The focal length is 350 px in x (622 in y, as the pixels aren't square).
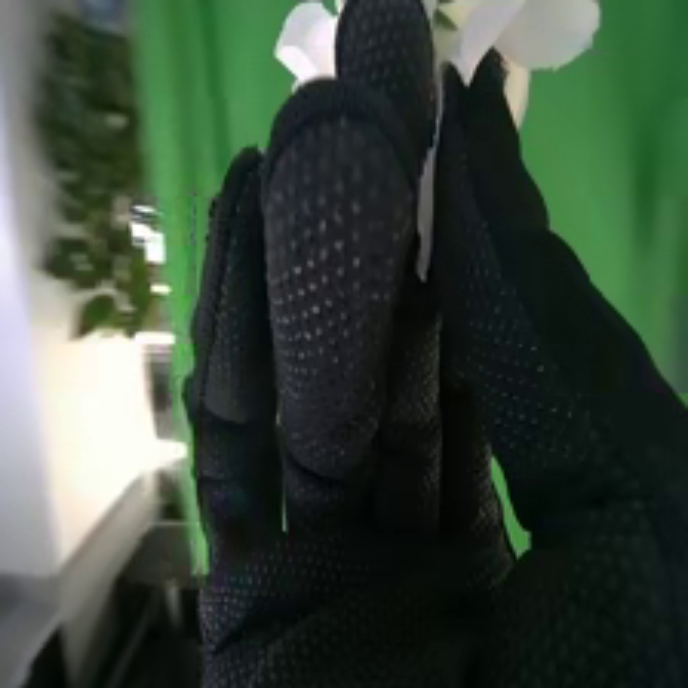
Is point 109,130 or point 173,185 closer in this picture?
point 173,185

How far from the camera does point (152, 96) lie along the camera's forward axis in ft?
3.781

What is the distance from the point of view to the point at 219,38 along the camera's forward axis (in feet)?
3.735

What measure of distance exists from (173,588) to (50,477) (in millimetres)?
1020

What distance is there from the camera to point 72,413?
2.608 m

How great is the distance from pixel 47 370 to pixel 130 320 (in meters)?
0.540

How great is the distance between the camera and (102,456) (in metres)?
2.883

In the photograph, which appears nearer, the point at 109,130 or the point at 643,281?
the point at 643,281

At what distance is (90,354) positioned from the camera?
2.749m

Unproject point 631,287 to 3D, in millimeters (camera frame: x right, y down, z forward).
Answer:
(874, -95, 1060)

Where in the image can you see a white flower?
(542, 29)

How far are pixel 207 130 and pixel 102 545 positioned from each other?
8.791 ft

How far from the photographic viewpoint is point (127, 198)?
104.67 inches

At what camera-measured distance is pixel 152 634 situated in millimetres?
2979

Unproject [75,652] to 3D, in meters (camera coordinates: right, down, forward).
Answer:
(-2.069, 1.329, 2.614)

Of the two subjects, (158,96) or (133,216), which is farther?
(133,216)

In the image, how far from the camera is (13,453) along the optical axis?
2377 millimetres

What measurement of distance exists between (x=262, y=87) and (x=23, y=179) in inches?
85.94
